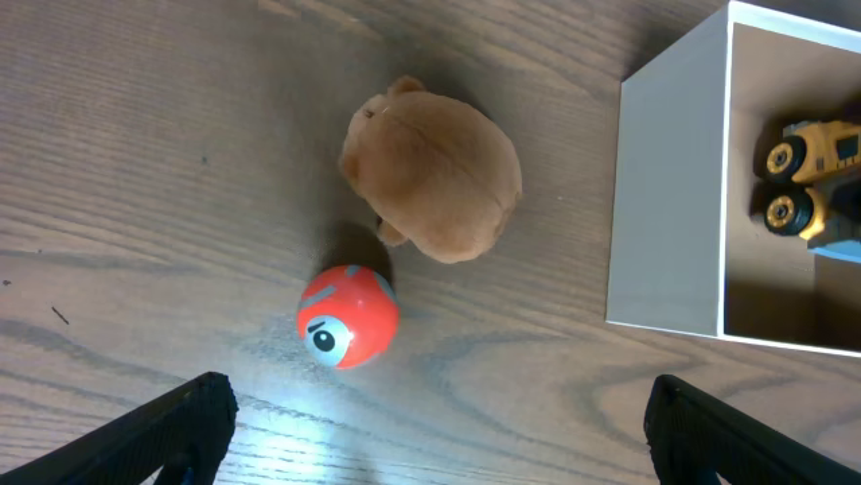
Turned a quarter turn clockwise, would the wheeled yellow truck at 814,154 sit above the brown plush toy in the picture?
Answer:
no
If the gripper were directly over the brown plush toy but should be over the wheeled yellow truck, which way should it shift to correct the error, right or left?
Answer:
right
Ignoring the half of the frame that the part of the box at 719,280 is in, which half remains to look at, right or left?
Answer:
left
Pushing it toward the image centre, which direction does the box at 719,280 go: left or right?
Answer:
left
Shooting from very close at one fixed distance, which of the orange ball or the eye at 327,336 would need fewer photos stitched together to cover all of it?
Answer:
the eye
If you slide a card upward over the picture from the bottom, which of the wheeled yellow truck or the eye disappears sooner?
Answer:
the eye
